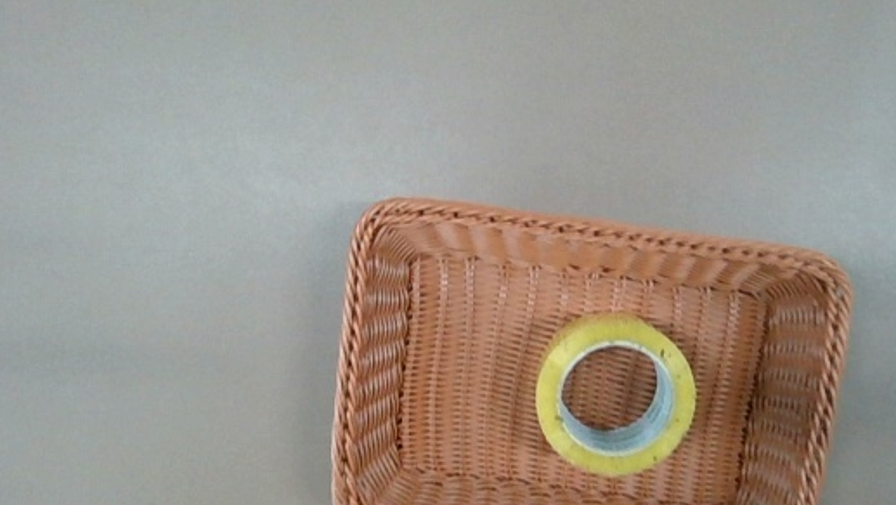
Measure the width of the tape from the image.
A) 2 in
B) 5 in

B) 5 in

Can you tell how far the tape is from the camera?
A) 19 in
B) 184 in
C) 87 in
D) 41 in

A) 19 in

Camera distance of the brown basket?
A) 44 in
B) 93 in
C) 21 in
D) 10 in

C) 21 in

